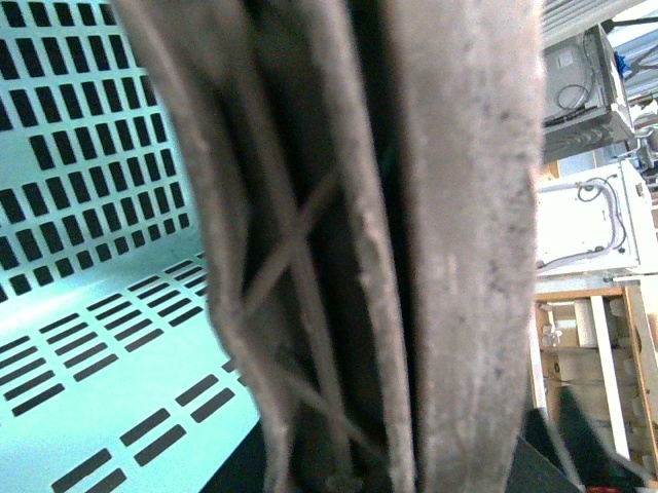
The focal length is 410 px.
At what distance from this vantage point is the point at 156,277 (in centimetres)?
32.1

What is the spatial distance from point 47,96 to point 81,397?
17.9 centimetres

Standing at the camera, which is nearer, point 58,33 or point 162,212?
point 58,33

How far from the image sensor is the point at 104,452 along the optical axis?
7.71 inches

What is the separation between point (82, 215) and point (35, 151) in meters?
0.049

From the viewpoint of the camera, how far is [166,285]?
0.309 m

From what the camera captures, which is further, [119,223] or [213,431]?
[119,223]

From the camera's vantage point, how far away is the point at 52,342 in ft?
0.853

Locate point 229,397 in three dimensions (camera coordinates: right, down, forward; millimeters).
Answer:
(-53, 78, 219)

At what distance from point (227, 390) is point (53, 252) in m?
0.157

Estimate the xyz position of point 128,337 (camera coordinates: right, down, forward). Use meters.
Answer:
(-0.127, 0.054, 0.259)

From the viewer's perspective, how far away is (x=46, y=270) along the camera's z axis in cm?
27.1

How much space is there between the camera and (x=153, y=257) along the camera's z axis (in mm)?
324

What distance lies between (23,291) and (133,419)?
12.7cm

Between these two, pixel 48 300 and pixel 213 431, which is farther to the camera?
pixel 48 300

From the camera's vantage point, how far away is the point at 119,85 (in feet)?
0.893

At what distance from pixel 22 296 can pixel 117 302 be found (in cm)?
5.6

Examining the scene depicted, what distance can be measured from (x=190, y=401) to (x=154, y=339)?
0.057 m

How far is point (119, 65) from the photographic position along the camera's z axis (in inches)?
10.60

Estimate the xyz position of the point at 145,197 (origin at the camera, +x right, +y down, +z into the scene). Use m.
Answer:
(-0.138, -0.041, 0.308)

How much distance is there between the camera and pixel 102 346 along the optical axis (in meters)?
0.254
